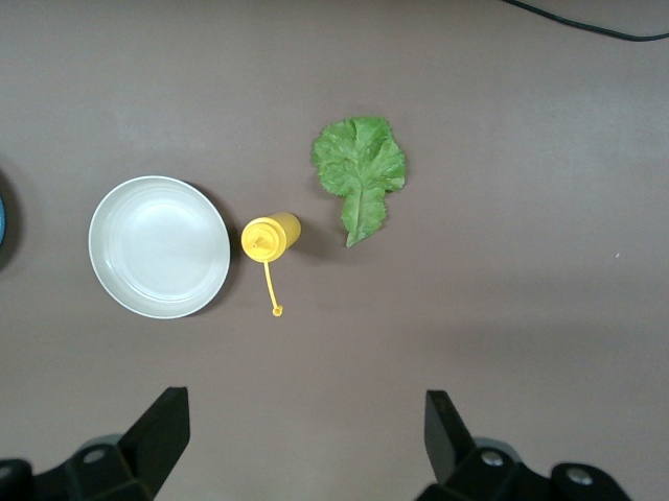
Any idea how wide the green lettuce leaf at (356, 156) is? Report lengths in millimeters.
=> around 104 mm
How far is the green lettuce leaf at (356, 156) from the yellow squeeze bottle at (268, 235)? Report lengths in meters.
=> around 0.185 m
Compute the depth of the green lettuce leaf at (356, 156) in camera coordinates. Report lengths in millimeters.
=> around 525 mm
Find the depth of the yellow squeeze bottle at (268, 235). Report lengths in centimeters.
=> around 40.8 cm
